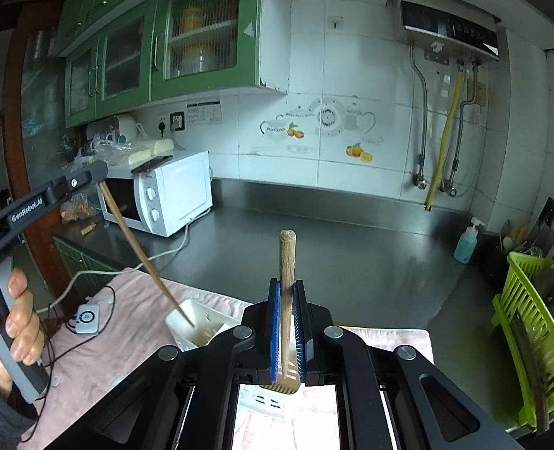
camera range to the surface at (153, 225): 0.758 m
closest to lens, the wooden slotted spatula at (287, 269) or the surface at (443, 78): the wooden slotted spatula at (287, 269)
point-to-point distance the blue soap bottle at (467, 244)–the pink towel at (121, 351): 1.020 m
